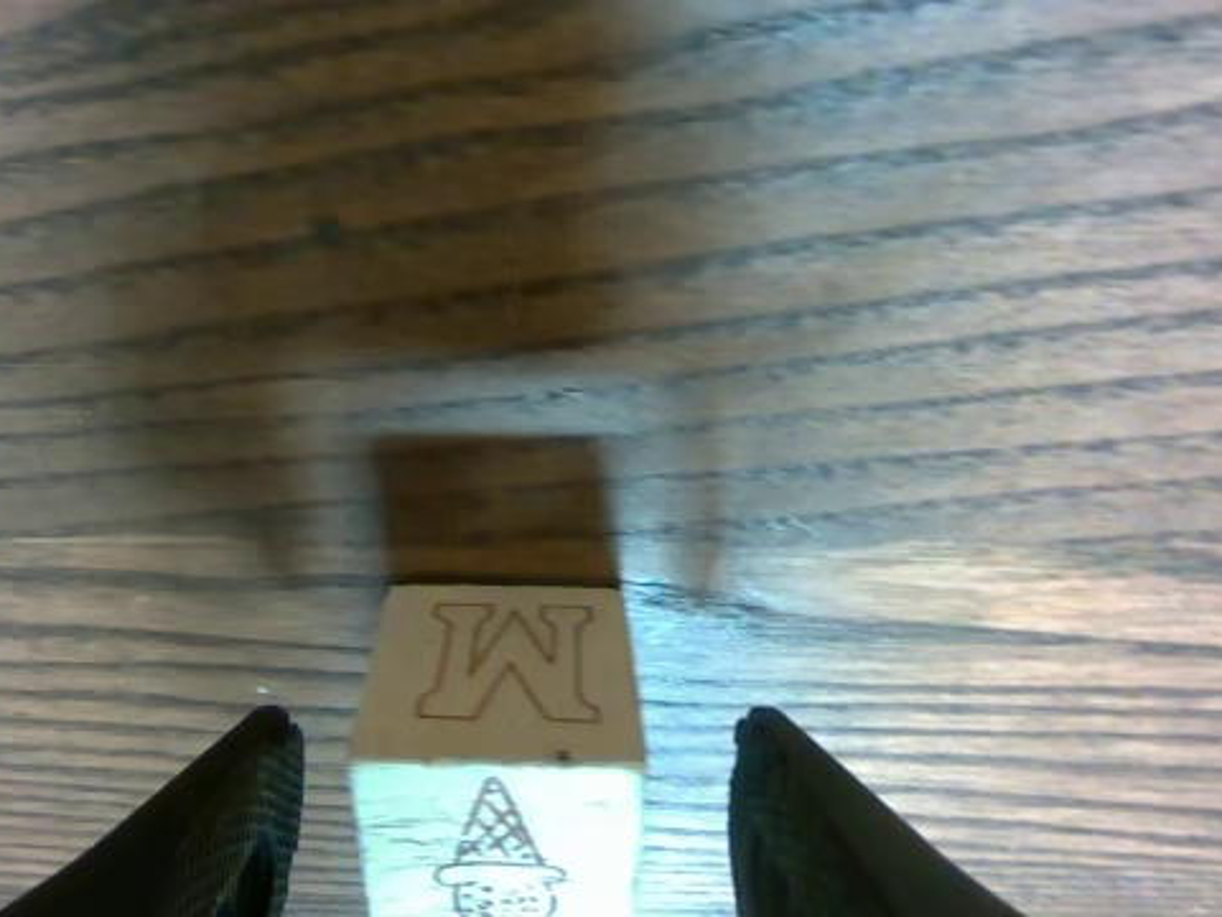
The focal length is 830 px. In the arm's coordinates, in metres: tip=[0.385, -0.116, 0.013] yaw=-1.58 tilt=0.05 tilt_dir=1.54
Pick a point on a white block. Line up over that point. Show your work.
White block: at (497, 729)
Where the gripper would land: (495, 753)
Offset right in the picture: about 0.001 m
Offset up in the picture: about 0.010 m
Picture right, in the arm's axes = (cos(yaw), sin(yaw)) = (cos(-1.58), sin(-1.58)) = (-0.009, -1.000)
Picture up, in the arm's axes = (-sin(yaw), cos(yaw)) = (1.000, -0.009)
Move = offset right * picture right + offset up * picture up = 0.001 * (-0.009, -1.000) + 0.010 * (1.000, -0.009) = (0.010, -0.001) m
Goal = tip + move = (0.385, -0.116) + (0.010, -0.001) = (0.395, -0.117) m
Distance to move = sqrt(0.010^2 + (-0.001)^2) = 0.010 m
Lined up before moving (within 0.02 m)? 0.010 < 0.02, so yes
